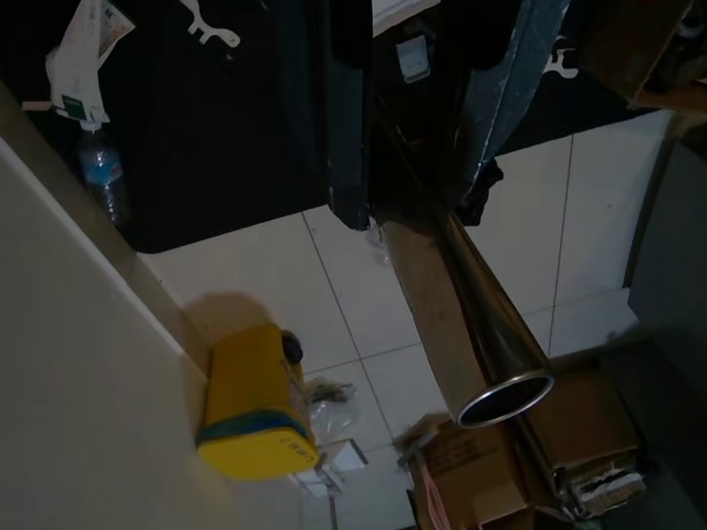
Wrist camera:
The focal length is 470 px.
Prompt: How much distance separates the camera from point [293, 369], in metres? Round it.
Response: 1.02

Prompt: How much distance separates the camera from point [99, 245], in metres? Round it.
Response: 0.75

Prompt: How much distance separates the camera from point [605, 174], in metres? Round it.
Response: 0.88

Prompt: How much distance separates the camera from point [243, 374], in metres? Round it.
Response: 0.93

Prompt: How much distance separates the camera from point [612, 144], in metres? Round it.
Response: 0.84

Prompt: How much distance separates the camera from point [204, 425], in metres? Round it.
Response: 0.91

